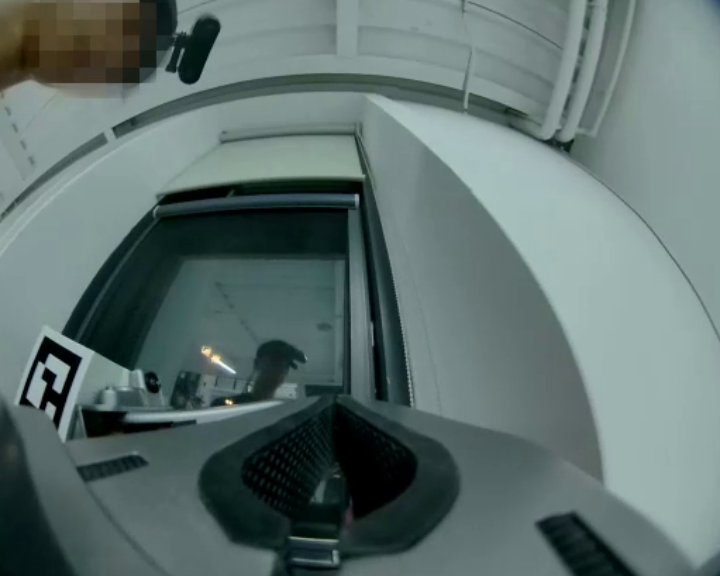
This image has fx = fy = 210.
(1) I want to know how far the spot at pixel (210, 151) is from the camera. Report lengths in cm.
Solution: 79.2
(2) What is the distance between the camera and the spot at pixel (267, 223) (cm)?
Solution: 55.1
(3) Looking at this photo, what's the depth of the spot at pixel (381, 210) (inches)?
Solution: 21.4
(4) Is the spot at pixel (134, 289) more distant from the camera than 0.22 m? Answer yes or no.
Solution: Yes.
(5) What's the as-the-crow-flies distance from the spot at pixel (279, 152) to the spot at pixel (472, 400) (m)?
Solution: 0.989
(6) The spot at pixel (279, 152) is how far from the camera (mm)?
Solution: 759
